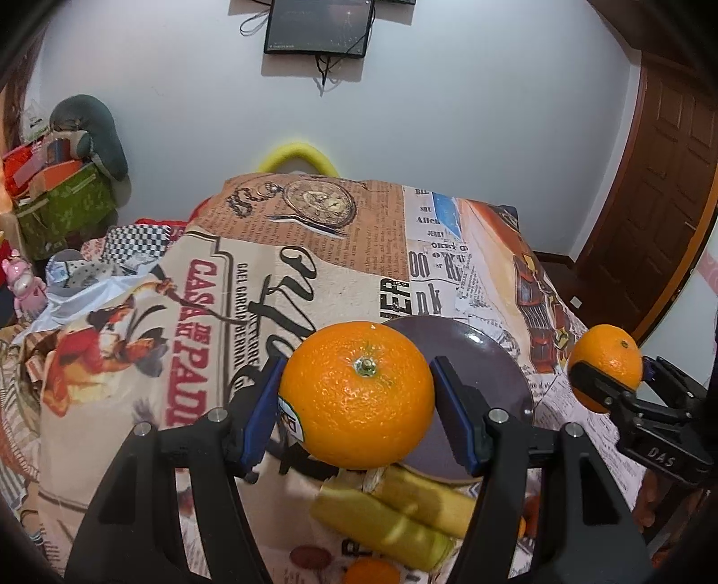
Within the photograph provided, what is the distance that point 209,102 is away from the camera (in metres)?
0.83

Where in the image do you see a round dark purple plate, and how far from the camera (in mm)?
[494,360], 274 mm

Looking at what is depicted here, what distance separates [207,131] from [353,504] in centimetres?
129.7

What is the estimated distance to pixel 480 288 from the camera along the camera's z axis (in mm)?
387

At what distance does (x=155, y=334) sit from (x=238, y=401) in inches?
7.99

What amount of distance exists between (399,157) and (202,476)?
4.283 feet

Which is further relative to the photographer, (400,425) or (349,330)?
(349,330)

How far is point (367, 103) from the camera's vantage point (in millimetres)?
972

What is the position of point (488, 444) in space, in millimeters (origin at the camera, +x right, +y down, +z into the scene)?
(36, 44, 63)

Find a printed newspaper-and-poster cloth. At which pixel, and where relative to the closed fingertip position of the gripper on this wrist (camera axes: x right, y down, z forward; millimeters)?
(314, 234), offset (-65, -114, 260)

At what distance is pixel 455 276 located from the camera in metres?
0.40

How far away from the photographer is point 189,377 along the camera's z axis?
200 millimetres

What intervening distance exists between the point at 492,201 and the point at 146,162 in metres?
1.82

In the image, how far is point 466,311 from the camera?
345mm

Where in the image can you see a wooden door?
(660, 202)

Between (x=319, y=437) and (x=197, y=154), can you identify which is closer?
(x=319, y=437)

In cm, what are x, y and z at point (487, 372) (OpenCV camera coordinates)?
(13.8, 8.9, 26.5)

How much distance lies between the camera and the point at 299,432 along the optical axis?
3.37 inches

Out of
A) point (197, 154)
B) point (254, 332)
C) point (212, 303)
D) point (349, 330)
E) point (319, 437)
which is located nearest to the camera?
point (319, 437)

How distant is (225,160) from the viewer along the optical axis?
40.24 inches
